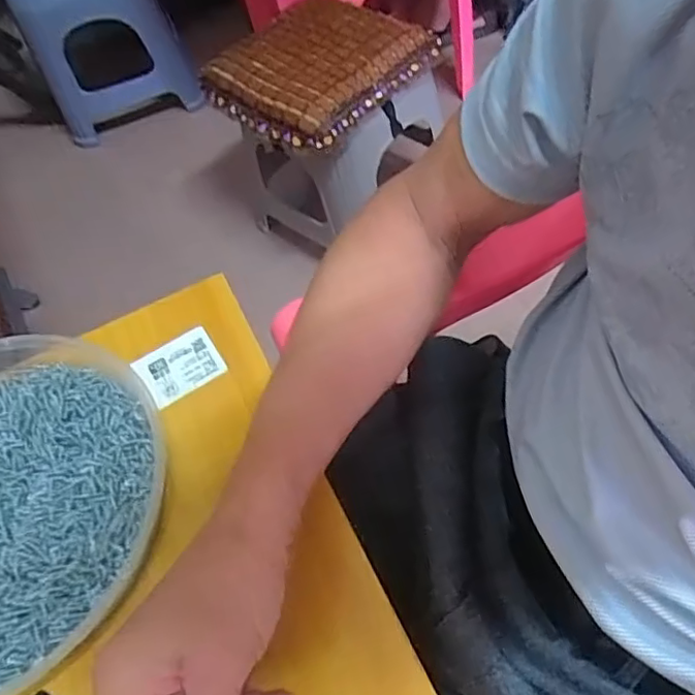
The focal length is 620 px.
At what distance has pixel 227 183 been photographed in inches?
49.31

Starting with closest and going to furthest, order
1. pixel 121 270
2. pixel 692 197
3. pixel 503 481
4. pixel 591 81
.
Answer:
pixel 692 197
pixel 591 81
pixel 503 481
pixel 121 270

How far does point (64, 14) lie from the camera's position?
1.250 m

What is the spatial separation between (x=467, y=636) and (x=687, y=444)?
160 mm

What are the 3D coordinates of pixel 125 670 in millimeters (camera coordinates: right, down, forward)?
(-94, 140, 282)

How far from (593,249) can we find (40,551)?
36.0 centimetres

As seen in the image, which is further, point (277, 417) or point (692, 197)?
point (277, 417)

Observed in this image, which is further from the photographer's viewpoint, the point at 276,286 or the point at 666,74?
the point at 276,286

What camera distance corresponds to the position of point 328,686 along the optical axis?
33.6cm

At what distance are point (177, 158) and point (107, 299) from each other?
0.441 metres

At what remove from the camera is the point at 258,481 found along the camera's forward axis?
0.311 m

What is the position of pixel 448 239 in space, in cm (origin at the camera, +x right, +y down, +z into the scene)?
(6.6, -7.0, 39.6)

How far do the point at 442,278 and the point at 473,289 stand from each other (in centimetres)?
7.0

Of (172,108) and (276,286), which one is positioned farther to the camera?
(172,108)

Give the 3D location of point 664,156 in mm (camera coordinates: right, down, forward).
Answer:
(140, -85, 260)

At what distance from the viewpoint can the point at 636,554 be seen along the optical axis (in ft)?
0.950

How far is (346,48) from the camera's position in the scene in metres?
0.938

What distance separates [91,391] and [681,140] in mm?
379

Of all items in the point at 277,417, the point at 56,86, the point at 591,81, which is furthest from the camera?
the point at 56,86

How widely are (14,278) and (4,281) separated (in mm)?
17

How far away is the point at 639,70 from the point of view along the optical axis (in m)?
0.253

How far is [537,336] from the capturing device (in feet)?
1.333

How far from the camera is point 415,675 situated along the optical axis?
1.082 ft
